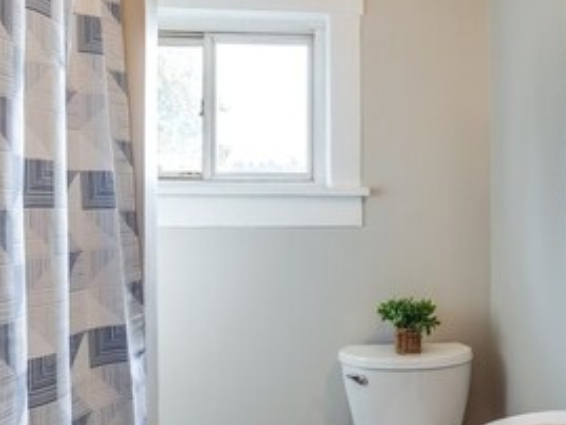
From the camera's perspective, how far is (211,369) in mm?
2355

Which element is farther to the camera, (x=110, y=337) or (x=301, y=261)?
(x=301, y=261)

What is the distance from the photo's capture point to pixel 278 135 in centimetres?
246

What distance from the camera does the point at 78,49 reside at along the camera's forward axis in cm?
129

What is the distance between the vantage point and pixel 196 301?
235cm

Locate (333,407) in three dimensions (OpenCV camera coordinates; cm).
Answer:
(19, 67, 232)

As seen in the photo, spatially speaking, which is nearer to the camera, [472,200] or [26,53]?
[26,53]

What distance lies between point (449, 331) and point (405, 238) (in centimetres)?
36

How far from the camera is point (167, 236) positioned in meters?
2.36

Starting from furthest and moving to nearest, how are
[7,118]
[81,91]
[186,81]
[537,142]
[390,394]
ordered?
1. [186,81]
2. [390,394]
3. [537,142]
4. [81,91]
5. [7,118]

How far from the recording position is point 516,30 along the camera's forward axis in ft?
6.29

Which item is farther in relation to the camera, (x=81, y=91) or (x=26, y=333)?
(x=81, y=91)

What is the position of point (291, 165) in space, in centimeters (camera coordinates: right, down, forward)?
(4, -17, 245)

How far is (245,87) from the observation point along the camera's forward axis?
247 cm

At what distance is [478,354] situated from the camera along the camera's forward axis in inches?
90.3

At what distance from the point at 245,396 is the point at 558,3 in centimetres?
162

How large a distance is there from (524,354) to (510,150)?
0.64 m

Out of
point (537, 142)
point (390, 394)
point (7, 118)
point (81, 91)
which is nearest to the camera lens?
point (7, 118)

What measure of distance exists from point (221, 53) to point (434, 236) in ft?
3.33

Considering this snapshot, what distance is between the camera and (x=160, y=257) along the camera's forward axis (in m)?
2.36

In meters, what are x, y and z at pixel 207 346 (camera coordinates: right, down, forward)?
(-0.24, 0.45, 2.35)

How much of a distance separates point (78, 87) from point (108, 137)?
0.10 m

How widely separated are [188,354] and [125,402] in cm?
102
